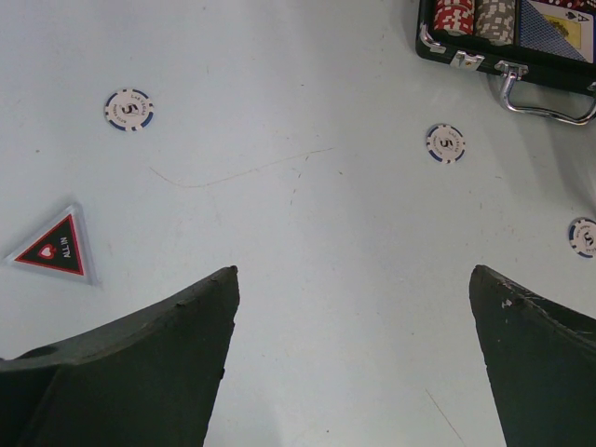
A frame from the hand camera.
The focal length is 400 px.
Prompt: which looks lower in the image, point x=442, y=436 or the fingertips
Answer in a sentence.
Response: Point x=442, y=436 is lower in the image.

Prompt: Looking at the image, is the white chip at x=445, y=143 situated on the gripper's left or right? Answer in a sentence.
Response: With the gripper as reference, the white chip at x=445, y=143 sits to the right.

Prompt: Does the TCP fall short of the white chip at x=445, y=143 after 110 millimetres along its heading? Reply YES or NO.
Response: YES

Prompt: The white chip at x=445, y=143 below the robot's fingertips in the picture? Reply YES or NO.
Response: NO.

